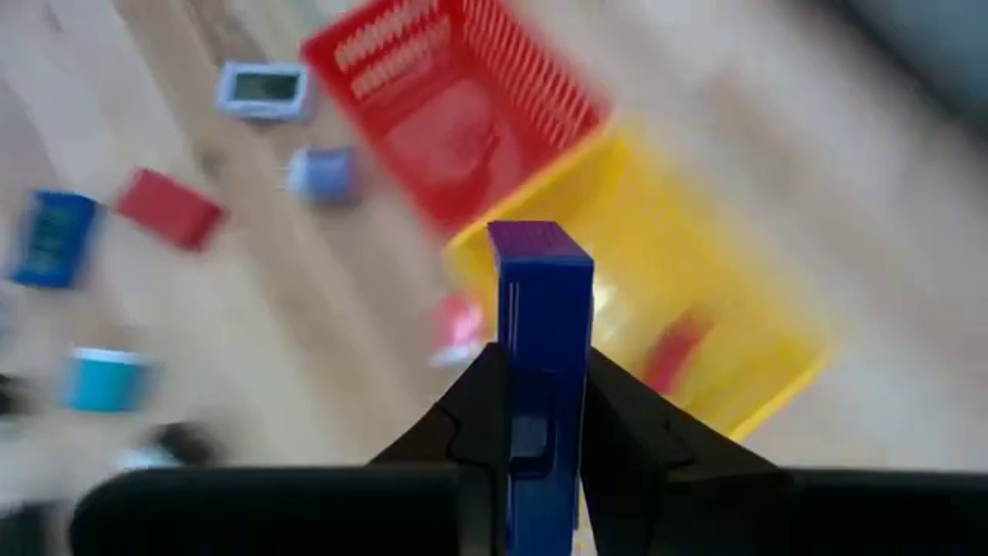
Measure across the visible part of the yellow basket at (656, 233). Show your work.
Physical span ≈ 15.6 cm
Opposite edges: (533, 178), (748, 433)
Span in pixels = √((748 − 533)² + (433 − 178)²) = 334 px
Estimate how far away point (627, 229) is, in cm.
30.2
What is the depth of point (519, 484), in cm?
8.9
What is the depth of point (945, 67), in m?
0.30
